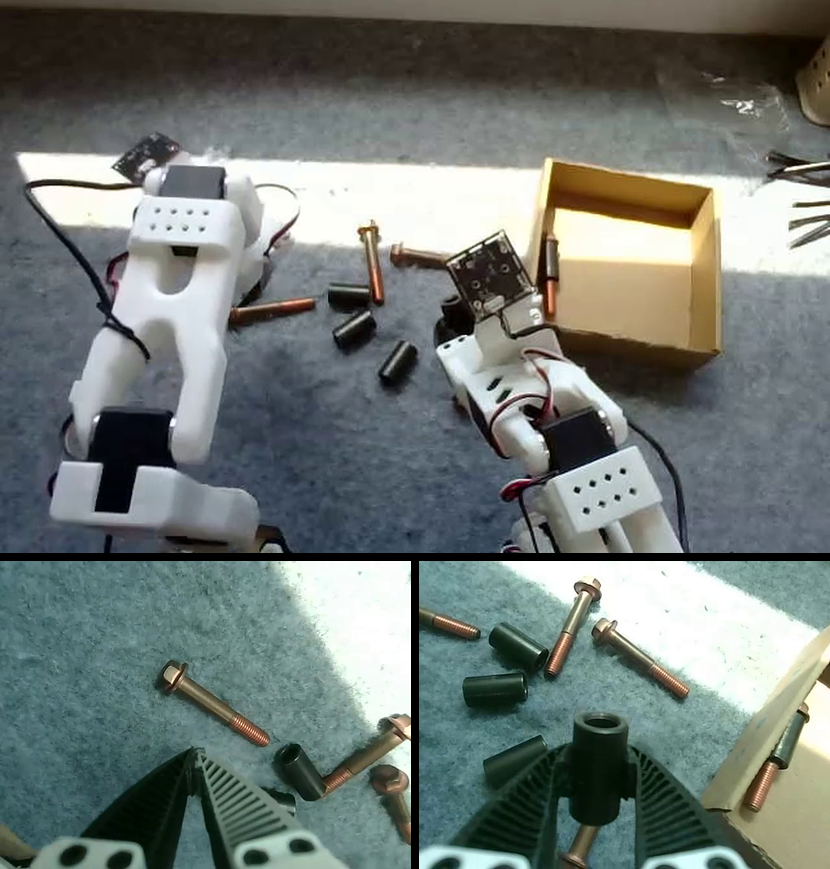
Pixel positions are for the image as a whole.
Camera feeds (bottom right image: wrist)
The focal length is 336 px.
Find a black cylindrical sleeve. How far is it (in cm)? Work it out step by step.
Location: (600, 735)
Edge pixels: (597, 826), (600, 712)
Size in the image = √((600 - 597)² + (826 - 712)²) = 114 px
Physical size ≈ 4.1 cm
Distance = focal length × physical size / size in the image = 336 × 4.1 / 114 = 12.1 cm
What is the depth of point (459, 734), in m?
0.20
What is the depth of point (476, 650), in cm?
21.8
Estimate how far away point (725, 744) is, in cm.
21.3
